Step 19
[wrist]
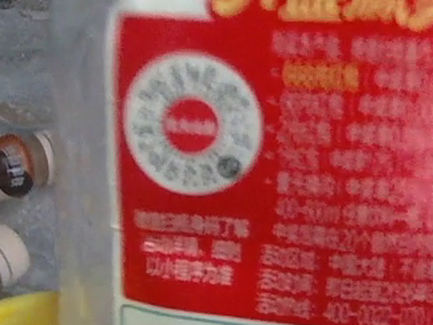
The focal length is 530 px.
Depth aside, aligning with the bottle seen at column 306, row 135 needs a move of 0.3cm right and 4.5cm up.
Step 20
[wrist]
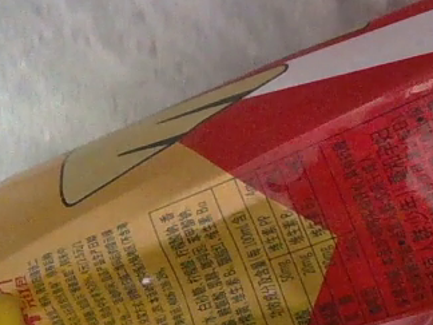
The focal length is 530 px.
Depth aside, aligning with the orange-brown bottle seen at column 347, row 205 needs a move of 1.1cm right and 2.3cm up.
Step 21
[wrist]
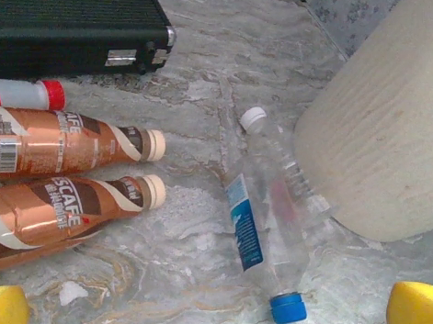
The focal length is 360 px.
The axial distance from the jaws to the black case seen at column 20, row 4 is 29.6cm.
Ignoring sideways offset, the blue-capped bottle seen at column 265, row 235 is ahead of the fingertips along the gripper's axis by 20.9cm.
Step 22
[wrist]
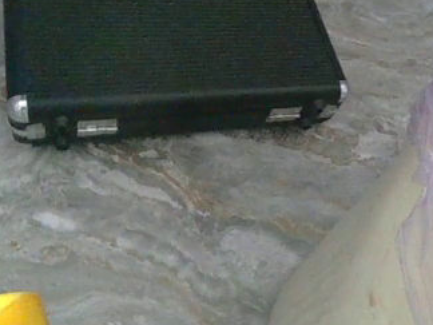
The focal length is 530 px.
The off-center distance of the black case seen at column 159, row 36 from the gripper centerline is 10.5cm left.
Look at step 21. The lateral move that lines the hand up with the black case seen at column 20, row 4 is 17.2cm left.
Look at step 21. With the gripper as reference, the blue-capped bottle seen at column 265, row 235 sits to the right.
